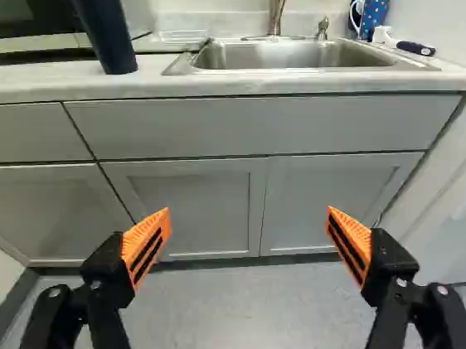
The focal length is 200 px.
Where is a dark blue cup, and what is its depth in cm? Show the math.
Position in the image: (102, 24)
Edges: (83, 26), (124, 15)
Span in pixels = √((124 - 83)² + (26 - 15)²) = 42 px
Actual span ≈ 8.0 cm
Depth = focal length · actual span / span in pixels = 200 · 8.0 / 42 = 38.1 cm
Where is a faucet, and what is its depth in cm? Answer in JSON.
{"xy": [278, 4], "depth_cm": 69.9}
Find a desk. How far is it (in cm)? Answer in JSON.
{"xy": [223, 86], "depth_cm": 41.5}
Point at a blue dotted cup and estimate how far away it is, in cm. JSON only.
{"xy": [376, 16], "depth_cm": 70.8}
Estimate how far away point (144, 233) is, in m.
0.141
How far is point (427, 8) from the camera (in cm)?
56.5
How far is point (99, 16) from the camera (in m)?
0.358
